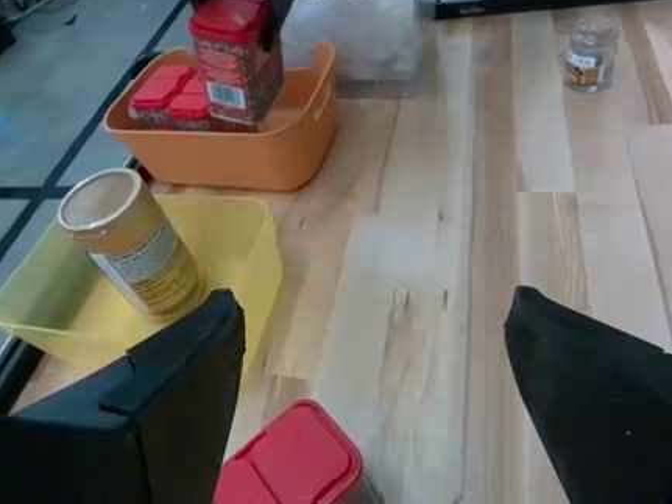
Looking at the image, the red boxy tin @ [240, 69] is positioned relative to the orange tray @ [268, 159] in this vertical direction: up.
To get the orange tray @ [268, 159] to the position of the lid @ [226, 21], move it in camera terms 2cm to the left, 8cm up and 9cm back.
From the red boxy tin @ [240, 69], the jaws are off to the right as seen in the photo.
